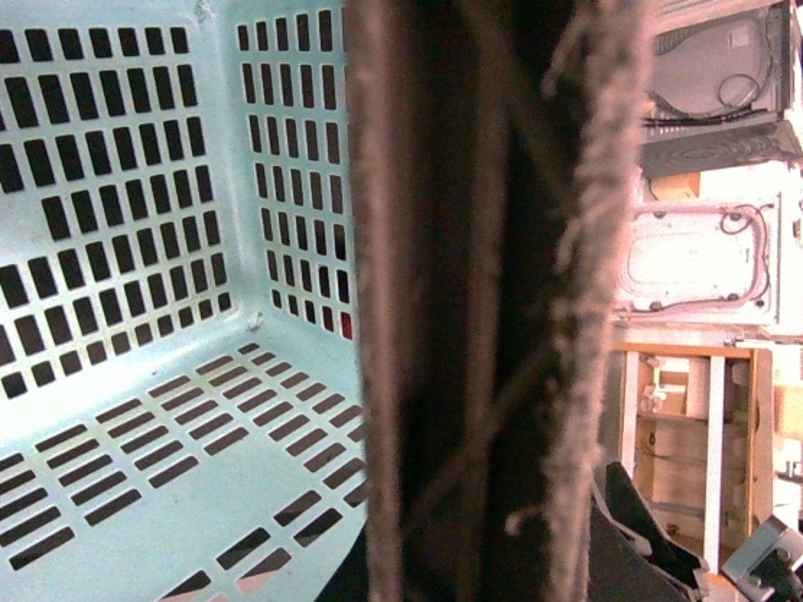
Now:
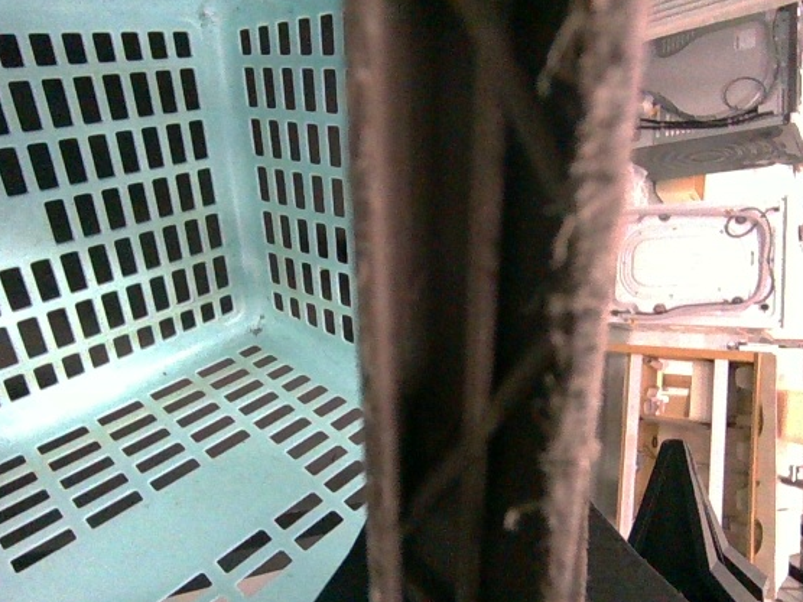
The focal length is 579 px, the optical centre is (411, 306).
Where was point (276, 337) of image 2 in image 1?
[274, 334]
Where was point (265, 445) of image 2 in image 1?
[263, 442]
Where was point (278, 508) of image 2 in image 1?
[276, 506]
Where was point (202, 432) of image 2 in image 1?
[201, 429]
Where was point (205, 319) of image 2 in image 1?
[203, 316]
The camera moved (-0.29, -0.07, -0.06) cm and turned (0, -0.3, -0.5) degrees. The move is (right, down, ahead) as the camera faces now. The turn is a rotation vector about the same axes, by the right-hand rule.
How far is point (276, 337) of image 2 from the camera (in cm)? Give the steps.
Same point in image 1: (274, 334)
Lens distortion: small
Corrected for the turn = (274, 334) rotated by (0, 0.3, 0.5) degrees = (277, 333)
Parallax in y = 333 - 337 = -4 px, too small to triangulate
Estimated depth: about 36.7 cm
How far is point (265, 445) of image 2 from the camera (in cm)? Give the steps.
Same point in image 1: (263, 442)
Lens distortion: small
Corrected for the turn = (263, 442) rotated by (0, 0.3, 0.5) degrees = (265, 441)
Parallax in y = 441 - 445 = -4 px, too small to triangulate
Estimated depth: about 29.9 cm
